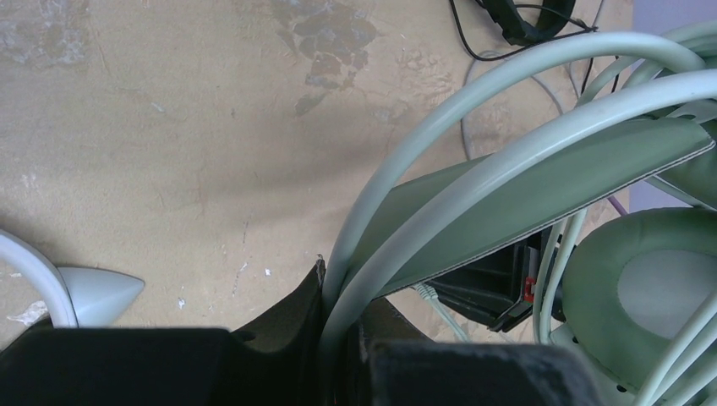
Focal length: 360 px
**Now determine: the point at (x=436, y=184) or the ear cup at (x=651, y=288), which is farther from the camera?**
The ear cup at (x=651, y=288)

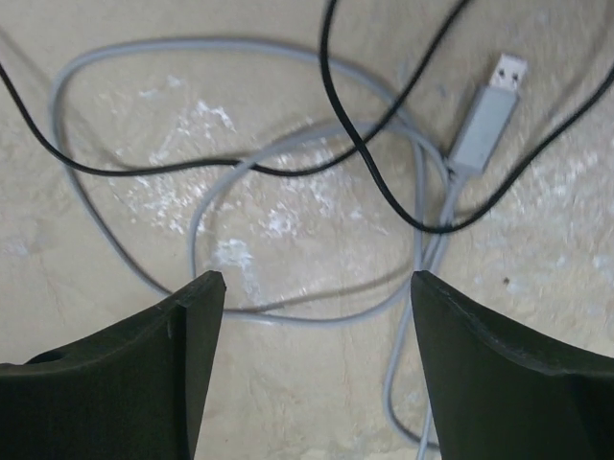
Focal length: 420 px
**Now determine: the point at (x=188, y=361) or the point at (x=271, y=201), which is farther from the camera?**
The point at (x=271, y=201)

